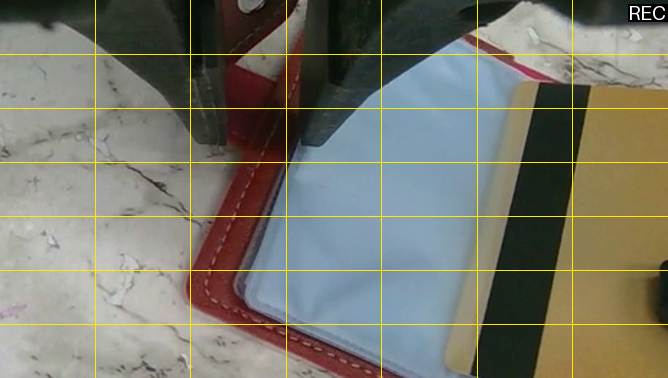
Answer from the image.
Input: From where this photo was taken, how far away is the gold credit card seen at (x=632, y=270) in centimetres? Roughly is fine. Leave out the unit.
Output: 15
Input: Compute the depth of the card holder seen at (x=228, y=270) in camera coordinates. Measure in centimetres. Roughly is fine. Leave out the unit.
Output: 14
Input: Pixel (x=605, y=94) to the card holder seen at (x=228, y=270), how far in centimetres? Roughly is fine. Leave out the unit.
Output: 11
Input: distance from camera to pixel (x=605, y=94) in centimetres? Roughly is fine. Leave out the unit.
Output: 17
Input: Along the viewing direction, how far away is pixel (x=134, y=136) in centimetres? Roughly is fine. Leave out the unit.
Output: 15
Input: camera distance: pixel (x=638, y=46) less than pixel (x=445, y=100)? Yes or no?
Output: no
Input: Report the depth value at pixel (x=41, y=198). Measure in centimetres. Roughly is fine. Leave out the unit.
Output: 14
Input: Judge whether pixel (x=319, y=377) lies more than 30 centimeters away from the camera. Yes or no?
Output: no
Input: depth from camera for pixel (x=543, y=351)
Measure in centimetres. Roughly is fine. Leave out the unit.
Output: 14
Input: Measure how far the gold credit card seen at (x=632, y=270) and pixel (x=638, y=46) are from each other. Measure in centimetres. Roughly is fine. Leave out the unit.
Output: 9
